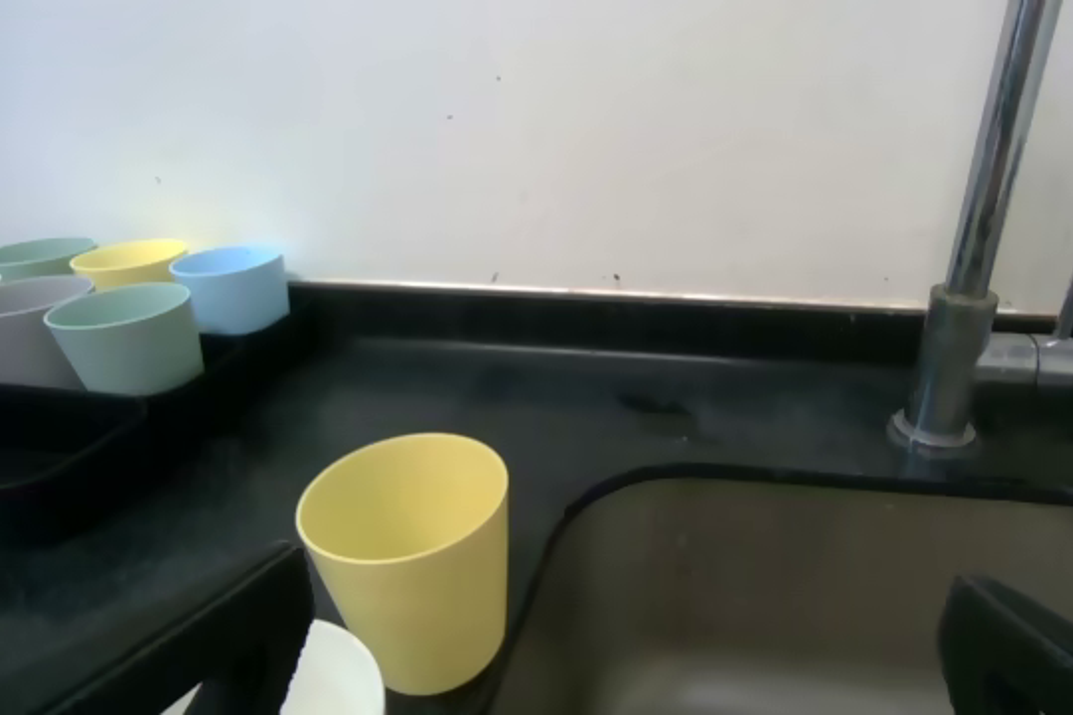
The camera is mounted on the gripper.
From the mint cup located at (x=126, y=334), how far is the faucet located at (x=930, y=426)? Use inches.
approx. 19.6 in
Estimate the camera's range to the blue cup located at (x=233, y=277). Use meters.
approx. 0.469 m
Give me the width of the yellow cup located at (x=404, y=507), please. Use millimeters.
approx. 67 mm
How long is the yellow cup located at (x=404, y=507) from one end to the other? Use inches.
approx. 4.0 in
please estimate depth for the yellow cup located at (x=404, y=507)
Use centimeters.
approx. 27.9 cm
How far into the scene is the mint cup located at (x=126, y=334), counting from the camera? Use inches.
approx. 15.4 in
